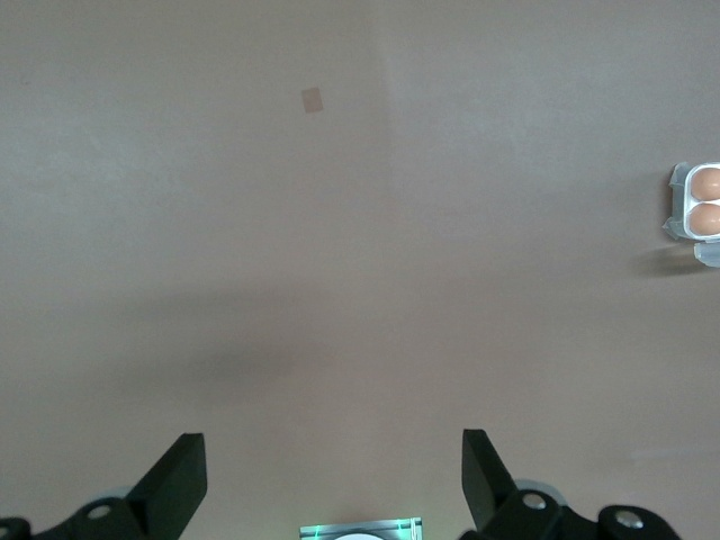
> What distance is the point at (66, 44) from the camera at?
~55.3 centimeters
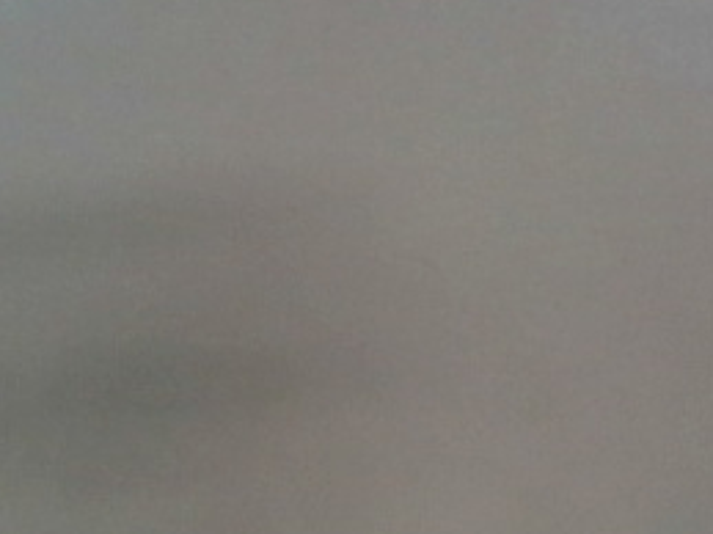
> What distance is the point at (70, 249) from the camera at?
~62.8 centimeters
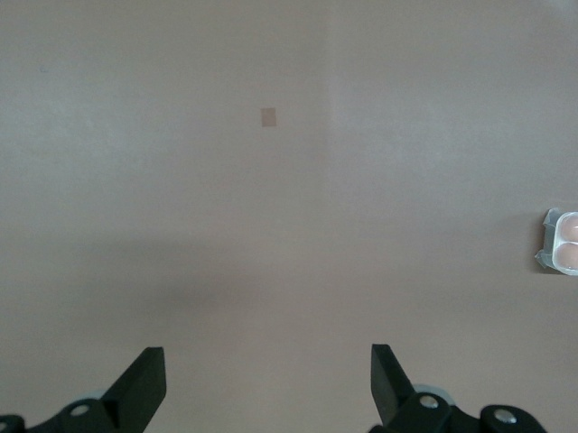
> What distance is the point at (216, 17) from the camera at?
~55.4 centimeters
